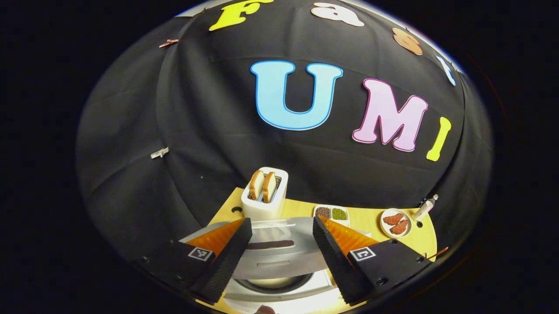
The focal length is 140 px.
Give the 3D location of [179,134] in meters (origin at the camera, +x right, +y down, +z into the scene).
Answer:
(-0.487, -0.145, 0.545)

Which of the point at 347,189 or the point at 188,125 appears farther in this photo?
the point at 347,189

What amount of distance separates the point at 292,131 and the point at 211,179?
51.2 centimetres

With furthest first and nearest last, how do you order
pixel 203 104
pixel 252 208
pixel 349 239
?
pixel 203 104 → pixel 252 208 → pixel 349 239

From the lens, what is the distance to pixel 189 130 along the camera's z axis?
0.547 m

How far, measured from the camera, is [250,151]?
1.943 ft

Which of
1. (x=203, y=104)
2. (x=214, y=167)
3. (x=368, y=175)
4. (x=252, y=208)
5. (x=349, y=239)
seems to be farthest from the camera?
(x=214, y=167)

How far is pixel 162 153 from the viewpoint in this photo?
520 millimetres

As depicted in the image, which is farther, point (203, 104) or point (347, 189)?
point (347, 189)

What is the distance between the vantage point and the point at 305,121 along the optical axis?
49.8 cm

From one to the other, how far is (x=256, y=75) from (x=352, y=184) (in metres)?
0.677

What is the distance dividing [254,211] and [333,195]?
0.418 metres

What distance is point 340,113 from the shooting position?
456 mm

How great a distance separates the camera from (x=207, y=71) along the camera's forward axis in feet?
1.335

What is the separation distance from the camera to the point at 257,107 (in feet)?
1.628

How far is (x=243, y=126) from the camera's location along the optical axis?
1.774 feet

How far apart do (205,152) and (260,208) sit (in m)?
0.424

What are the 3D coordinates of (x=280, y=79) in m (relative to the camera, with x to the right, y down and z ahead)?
(0.002, -0.332, 0.423)

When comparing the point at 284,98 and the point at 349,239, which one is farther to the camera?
the point at 284,98

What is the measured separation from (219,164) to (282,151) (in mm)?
326

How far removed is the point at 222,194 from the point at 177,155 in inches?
14.39

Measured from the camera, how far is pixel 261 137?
0.560 meters

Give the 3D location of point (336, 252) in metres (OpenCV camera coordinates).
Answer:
(0.042, 0.077, 0.075)
